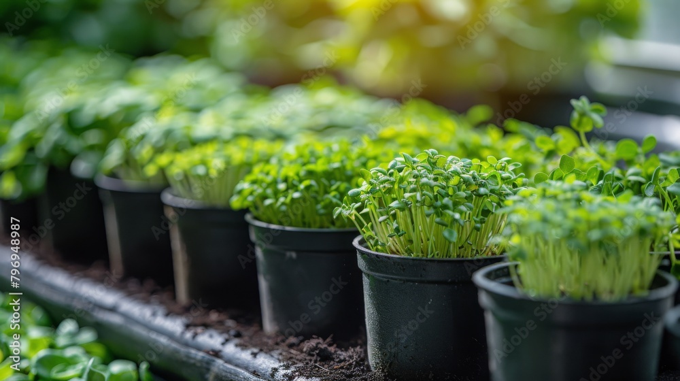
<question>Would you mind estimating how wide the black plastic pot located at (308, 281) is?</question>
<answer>9.7 centimeters</answer>
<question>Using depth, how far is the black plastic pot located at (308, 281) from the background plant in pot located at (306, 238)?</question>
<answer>2.9 centimeters</answer>
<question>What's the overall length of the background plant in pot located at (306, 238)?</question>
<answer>12.1 centimeters</answer>
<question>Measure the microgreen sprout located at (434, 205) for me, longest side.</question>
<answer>10.3 centimeters</answer>
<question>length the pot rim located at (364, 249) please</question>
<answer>8.5 centimeters</answer>
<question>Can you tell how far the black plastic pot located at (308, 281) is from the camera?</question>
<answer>63.4 centimeters</answer>
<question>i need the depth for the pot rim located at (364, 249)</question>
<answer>55.6 centimeters</answer>
